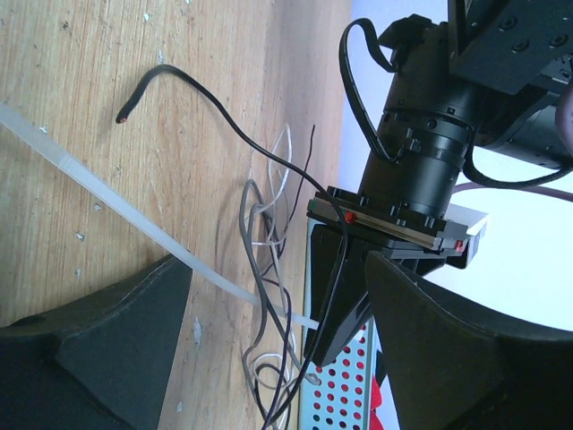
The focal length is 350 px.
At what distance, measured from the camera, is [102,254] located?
0.387 ft

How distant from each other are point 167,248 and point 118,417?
7.5 centimetres

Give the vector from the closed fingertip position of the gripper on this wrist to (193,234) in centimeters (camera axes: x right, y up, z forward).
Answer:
(-4.1, 1.0, 2.5)

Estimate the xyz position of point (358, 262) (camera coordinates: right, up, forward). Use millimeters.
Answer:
(39, -25, 195)

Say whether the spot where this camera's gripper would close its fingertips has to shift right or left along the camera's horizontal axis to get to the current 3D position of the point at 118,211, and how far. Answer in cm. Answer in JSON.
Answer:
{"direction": "left", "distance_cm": 5.5}

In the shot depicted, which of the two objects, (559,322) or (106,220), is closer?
(106,220)

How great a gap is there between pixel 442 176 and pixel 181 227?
149 mm

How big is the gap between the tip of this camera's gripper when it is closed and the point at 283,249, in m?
0.177

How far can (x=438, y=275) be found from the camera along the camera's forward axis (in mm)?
609

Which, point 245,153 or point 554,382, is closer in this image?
point 554,382

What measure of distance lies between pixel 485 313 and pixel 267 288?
0.217 metres

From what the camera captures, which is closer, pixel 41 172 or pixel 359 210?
pixel 41 172

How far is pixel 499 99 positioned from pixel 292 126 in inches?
6.63

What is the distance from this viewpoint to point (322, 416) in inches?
16.25

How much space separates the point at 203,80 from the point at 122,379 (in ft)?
0.452

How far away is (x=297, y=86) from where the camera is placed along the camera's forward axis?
1.089 ft

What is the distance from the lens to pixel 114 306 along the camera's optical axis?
0.284 feet

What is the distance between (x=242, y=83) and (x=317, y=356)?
171 millimetres

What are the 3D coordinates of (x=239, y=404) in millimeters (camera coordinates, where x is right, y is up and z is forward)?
(-34, -131, 244)

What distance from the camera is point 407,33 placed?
21.2cm

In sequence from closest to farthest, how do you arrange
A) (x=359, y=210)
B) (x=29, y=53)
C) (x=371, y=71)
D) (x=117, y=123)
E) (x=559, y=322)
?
1. (x=29, y=53)
2. (x=117, y=123)
3. (x=359, y=210)
4. (x=559, y=322)
5. (x=371, y=71)

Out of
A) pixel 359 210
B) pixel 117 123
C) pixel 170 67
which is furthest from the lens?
pixel 359 210

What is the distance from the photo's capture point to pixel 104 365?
81 millimetres

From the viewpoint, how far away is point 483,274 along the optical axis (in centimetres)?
59.0

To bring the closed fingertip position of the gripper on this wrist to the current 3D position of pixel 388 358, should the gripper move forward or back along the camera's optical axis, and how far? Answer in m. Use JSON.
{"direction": "back", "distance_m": 0.027}

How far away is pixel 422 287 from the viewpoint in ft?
0.329

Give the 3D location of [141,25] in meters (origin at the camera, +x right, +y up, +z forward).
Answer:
(-0.054, 0.071, 0.129)
